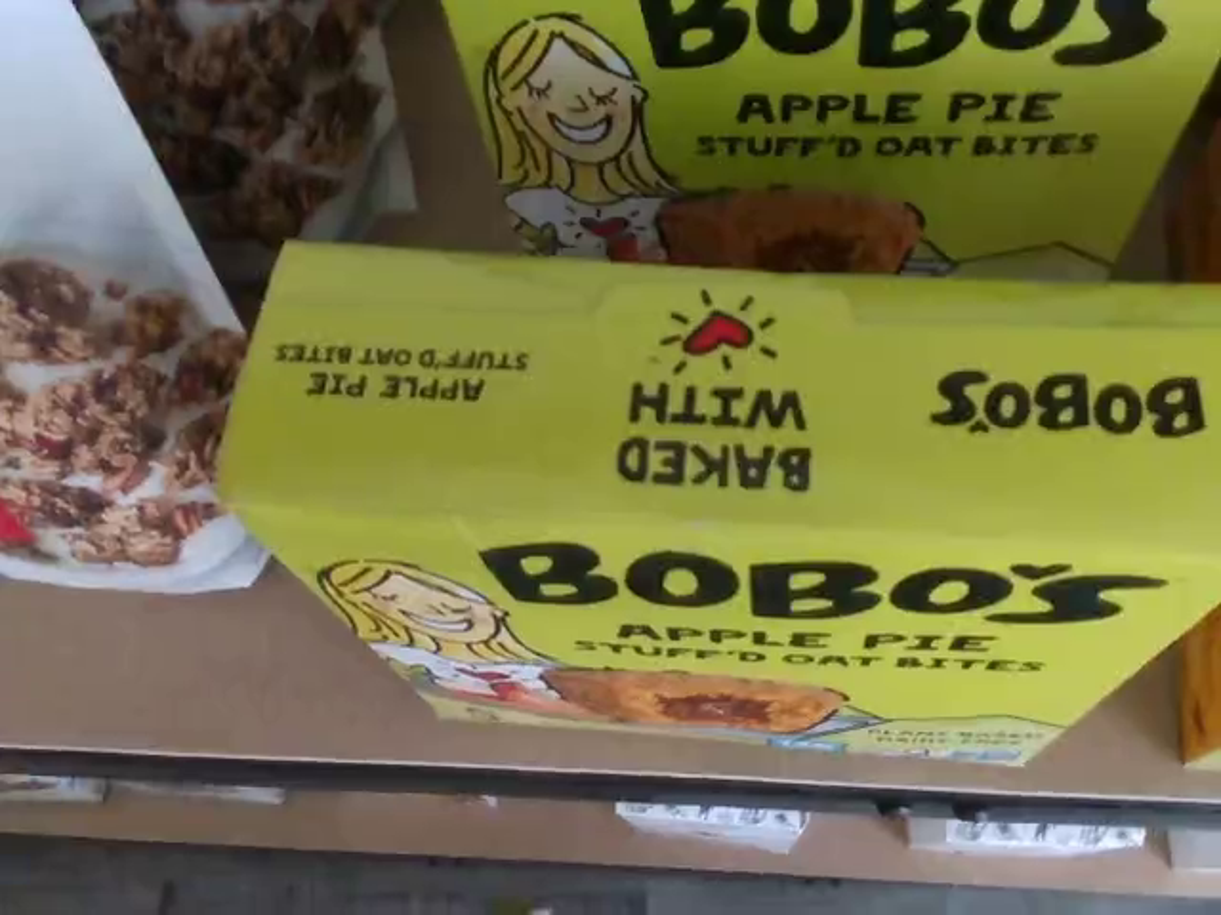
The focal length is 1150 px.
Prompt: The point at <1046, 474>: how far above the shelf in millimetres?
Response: About 153 millimeters.

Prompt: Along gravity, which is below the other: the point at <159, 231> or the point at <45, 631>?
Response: The point at <45, 631>.

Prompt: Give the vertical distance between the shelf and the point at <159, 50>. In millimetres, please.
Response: About 98 millimeters.

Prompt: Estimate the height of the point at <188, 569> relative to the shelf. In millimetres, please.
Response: About 23 millimeters.

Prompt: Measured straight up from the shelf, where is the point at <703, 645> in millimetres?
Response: About 98 millimeters.

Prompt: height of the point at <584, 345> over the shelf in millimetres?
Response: About 153 millimeters.

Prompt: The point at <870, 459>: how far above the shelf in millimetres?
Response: About 153 millimeters.

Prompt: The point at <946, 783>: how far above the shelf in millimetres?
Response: About 0 millimeters.

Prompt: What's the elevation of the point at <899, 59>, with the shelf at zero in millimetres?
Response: About 122 millimeters.

